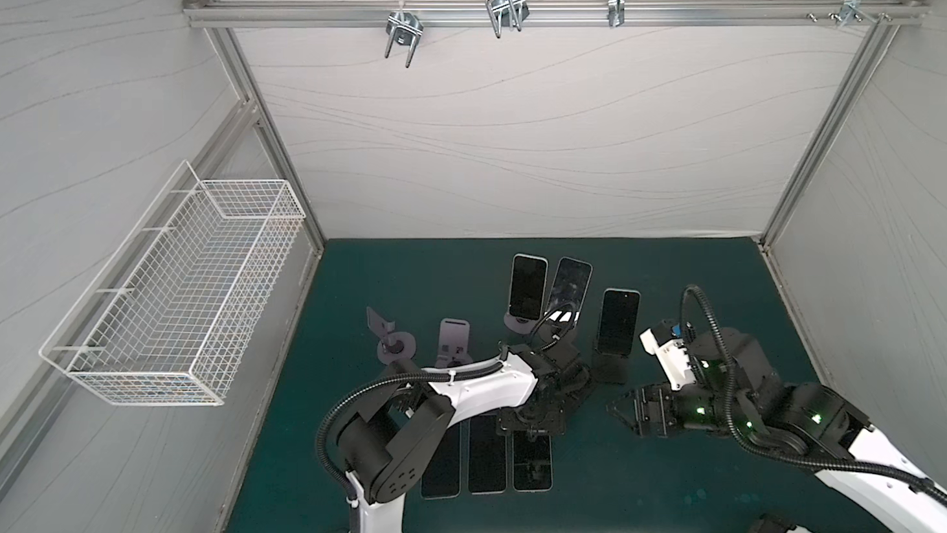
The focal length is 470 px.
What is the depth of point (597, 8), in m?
0.80
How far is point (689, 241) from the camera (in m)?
1.29
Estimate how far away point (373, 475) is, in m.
0.48
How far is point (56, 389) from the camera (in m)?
0.54
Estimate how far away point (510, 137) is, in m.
1.03
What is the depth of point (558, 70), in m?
0.92
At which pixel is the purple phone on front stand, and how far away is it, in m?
(487, 451), 0.870 m
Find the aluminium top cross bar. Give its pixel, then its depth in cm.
(195, 12), 78.2 cm
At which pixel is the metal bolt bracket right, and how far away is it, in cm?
(851, 6), 78.2 cm
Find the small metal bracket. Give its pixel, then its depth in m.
(616, 11), 0.803 m
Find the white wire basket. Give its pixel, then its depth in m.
(167, 318), 0.689 m
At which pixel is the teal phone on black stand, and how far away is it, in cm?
(621, 311), 92.2 cm
